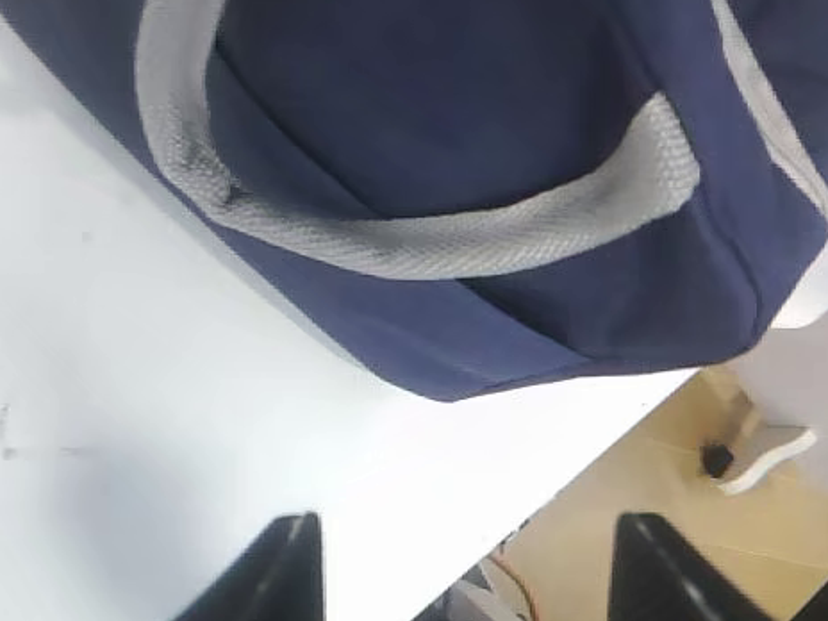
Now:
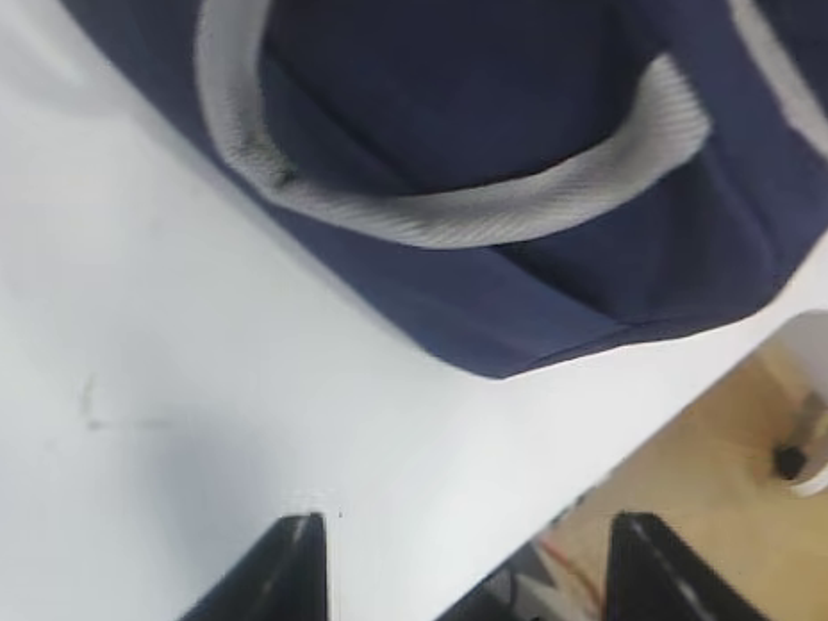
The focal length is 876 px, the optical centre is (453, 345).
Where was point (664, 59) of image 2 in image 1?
[658, 101]
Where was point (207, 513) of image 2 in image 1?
[134, 544]
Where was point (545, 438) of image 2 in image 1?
[493, 459]
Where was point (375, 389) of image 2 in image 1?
[318, 411]
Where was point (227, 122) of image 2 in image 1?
[167, 139]
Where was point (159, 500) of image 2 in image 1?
[81, 532]
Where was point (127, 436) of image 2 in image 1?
[46, 463]
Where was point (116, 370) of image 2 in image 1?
[35, 391]
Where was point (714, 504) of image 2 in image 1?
[645, 502]
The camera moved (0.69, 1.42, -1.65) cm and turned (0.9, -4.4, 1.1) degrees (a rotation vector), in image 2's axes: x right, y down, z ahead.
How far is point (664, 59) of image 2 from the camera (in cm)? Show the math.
In image 1: (658, 101)
Lens distortion: small
With the camera's turn undone = (658, 101) rotated by (-0.9, 4.4, -1.1) degrees = (725, 106)
Shift in x = 725 - 664 = 61 px
Pixels from centre = 725 - 453 = 272 px
Depth = (focal length × move right - pixels from centre × move ahead) / shift = (876 × 0.69 - 272 × (-1.65)) / 61 = (604.44 - (-448.8)) / 61 = 1053.24 / 61 = 17.3 cm
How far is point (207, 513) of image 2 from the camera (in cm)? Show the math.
In image 1: (134, 544)
Lens distortion: small
With the camera's turn undone = (134, 544) rotated by (-0.9, 4.4, -1.1) degrees = (211, 559)
Shift in y = 559 - 513 = 46 px
Pixels from centre = 559 - 345 = 214 px
Depth = (focal length × move down - pixels from centre × move ahead) / shift = (876 × 1.42 - 214 × (-1.65)) / 46 = (1243.92 - (-353.1)) / 46 = 1597.02 / 46 = 34.7 cm
